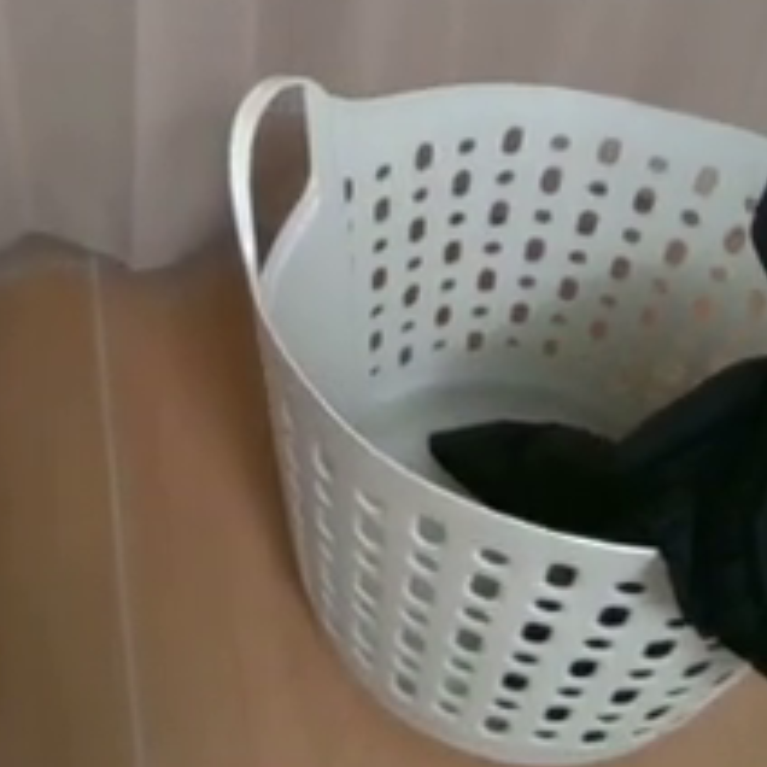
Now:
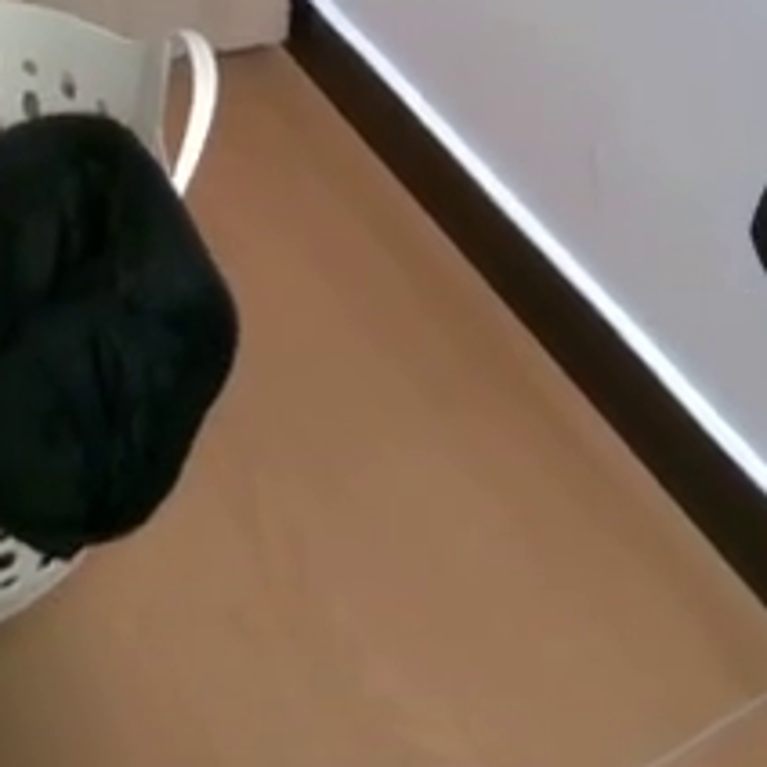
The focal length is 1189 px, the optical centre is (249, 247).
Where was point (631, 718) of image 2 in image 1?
out of view
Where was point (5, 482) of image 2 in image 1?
out of view
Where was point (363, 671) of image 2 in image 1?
out of view
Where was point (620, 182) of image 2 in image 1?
out of view
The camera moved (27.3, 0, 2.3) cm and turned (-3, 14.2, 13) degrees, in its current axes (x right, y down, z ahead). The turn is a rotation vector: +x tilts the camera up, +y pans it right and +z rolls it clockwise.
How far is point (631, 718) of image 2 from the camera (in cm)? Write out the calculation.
In image 1: out of view, so can't triangulate
Estimated depth ≈ 84.0 cm
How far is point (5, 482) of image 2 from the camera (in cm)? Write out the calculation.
In image 1: out of view, so can't triangulate
Estimated depth ≈ 56.9 cm
